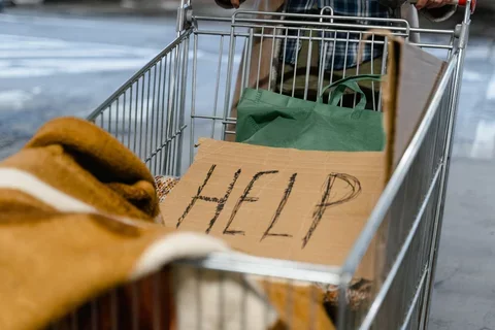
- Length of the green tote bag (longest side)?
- ~0.35 m
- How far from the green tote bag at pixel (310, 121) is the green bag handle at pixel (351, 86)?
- ~0.14 m
